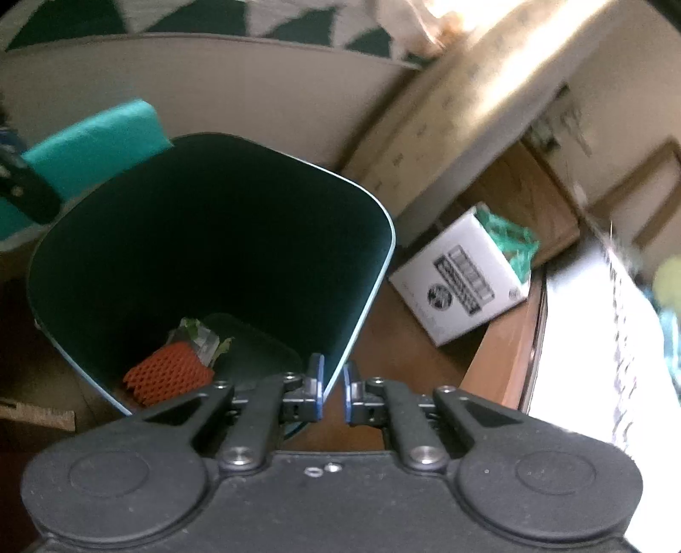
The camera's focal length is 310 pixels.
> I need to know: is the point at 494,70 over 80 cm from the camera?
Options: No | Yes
No
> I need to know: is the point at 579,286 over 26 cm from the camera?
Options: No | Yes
Yes
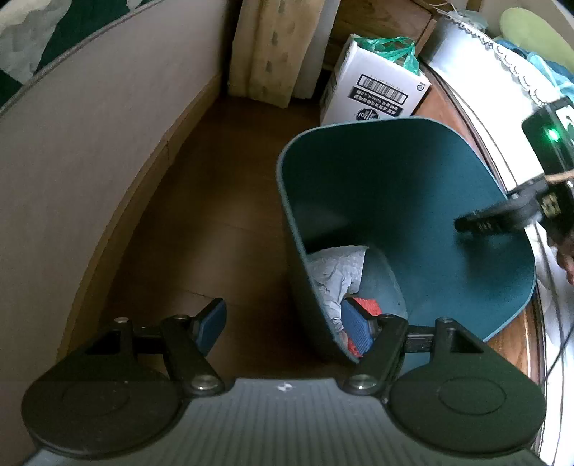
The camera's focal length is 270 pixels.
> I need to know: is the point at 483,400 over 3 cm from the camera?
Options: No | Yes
Yes
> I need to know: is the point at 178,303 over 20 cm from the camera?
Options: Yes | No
Yes
